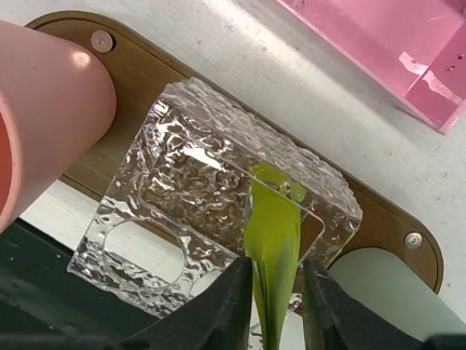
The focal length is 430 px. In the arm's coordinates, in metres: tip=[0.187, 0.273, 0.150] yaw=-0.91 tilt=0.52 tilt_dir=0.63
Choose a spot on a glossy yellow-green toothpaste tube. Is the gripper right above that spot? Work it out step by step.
Glossy yellow-green toothpaste tube: pixel (273, 228)
Where the gripper would land: (275, 268)
Offset right in the picture ≈ -0.001 m
Offset up in the picture ≈ 0.012 m
Picture right, in the arm's axes = (cos(yaw), sin(yaw)) = (cos(-0.91), sin(-0.91)) = (0.614, -0.790)
Picture up, in the arm's axes = (-sin(yaw), cos(yaw)) = (0.790, 0.614)
Move = offset right × picture right + offset up × picture up = -0.001 × (0.614, -0.790) + 0.012 × (0.790, 0.614) = (0.009, 0.008) m
Goal = tip + move = (0.187, 0.273) + (0.009, 0.008) = (0.196, 0.281) m
Length of the move = √(0.009² + 0.008²) = 0.012 m
Lined up (within 0.02 m)? 0.012 < 0.02, so yes
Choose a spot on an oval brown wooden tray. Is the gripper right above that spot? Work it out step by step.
Oval brown wooden tray: pixel (147, 59)
Where the gripper would land: (275, 268)
Offset right in the picture ≈ -0.072 m
Offset up in the picture ≈ 0.069 m
Picture right, in the arm's axes = (cos(yaw), sin(yaw)) = (cos(-0.91), sin(-0.91)) = (0.614, -0.790)
Picture up, in the arm's axes = (-sin(yaw), cos(yaw)) = (0.790, 0.614)
Move = offset right × picture right + offset up × picture up = -0.072 × (0.614, -0.790) + 0.069 × (0.790, 0.614) = (0.010, 0.099) m
Goal = tip + move = (0.187, 0.273) + (0.010, 0.099) = (0.197, 0.372) m
Length of the move = √(0.010² + 0.099²) = 0.100 m
Lined up (within 0.02 m)? 0.100 ≥ 0.02, so no
